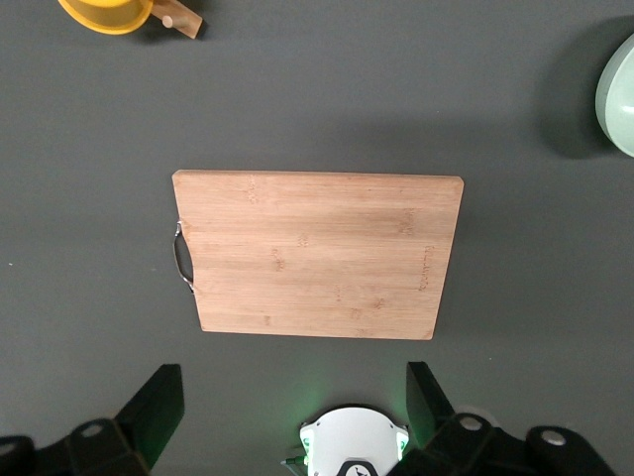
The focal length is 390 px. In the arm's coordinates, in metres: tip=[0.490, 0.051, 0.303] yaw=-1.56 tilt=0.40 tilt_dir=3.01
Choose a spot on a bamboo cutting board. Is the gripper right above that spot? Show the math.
Bamboo cutting board: at (335, 255)
Going straight down, the gripper lands at: (325, 169)
Gap right in the image: about 0.010 m
Gap up in the image: about -0.107 m
Image right, in the arm's axes = (cos(yaw), sin(yaw)) = (cos(-1.56), sin(-1.56)) = (0.011, -1.000)
Image up, in the arm's axes = (-sin(yaw), cos(yaw)) = (1.000, 0.011)
Move = gap right * image right + gap up * image up = 0.010 * (0.011, -1.000) + (-0.107) * (1.000, 0.011) = (-0.107, -0.011) m
New position = tip + move = (0.490, 0.051) + (-0.107, -0.011) = (0.383, 0.040) m
Distance to move = sqrt((-0.107)^2 + (-0.011)^2) = 0.108 m
Lined up (within 0.02 m)? 0.108 >= 0.02, so no
